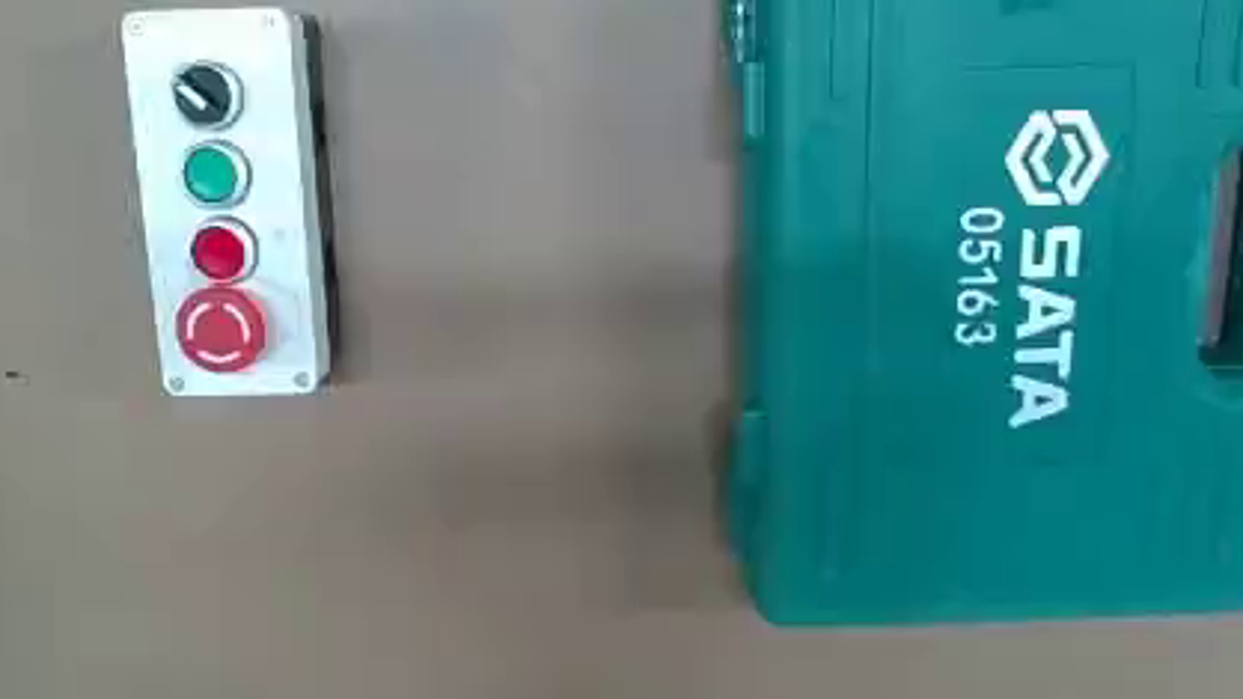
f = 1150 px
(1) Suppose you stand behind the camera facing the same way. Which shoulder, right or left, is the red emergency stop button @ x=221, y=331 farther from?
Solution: right
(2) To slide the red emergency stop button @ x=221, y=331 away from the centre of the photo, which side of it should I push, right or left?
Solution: right
